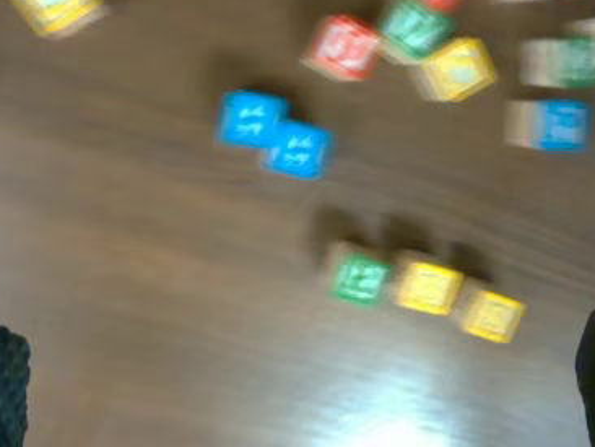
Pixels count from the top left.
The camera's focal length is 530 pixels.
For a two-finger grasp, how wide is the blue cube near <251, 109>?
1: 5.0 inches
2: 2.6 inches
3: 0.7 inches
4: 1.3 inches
4

